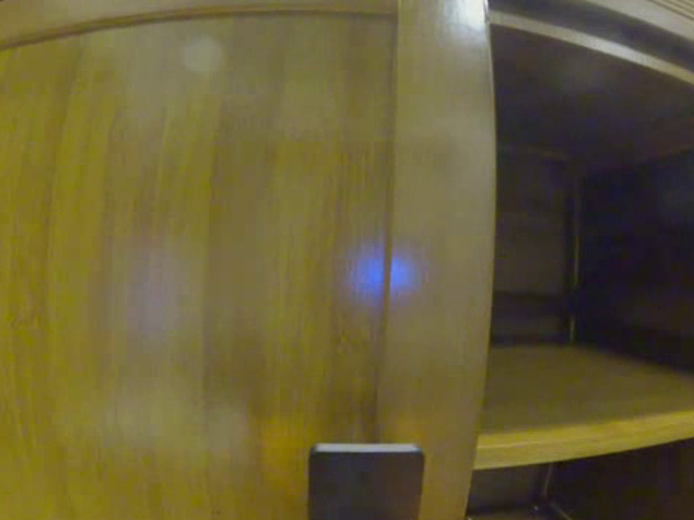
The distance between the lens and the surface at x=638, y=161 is 43.5 cm.
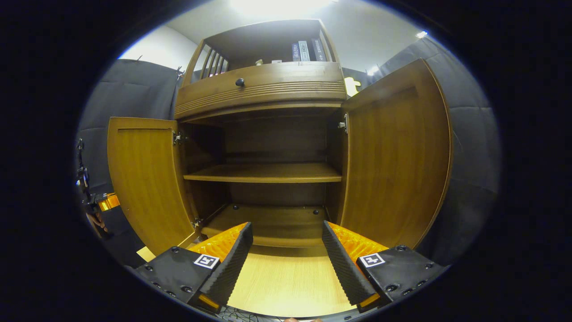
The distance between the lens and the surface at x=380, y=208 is 19.7 cm.
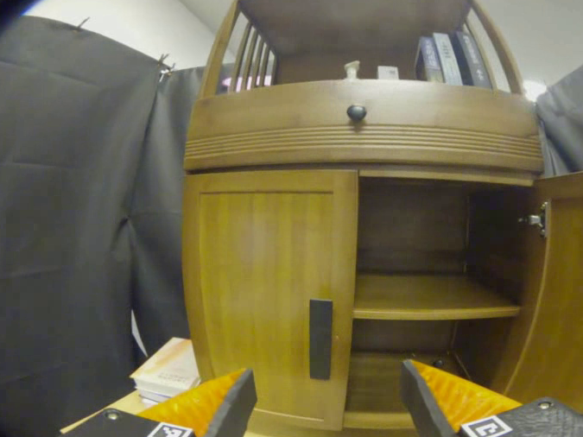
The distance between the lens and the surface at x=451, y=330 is 66.5 cm.
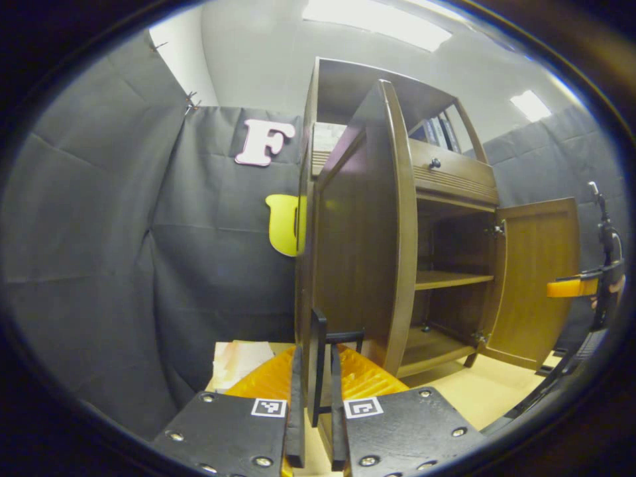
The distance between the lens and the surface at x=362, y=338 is 13.4 cm.
